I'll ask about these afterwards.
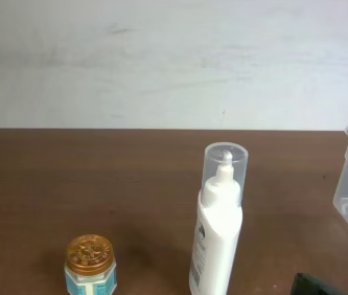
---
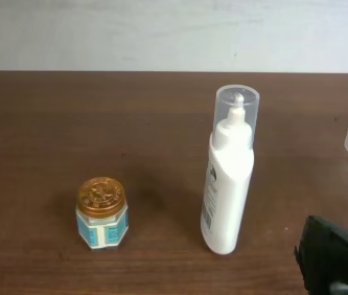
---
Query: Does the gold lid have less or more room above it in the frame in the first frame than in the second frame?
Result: More.
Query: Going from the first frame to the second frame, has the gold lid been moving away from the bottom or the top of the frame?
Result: The bottom.
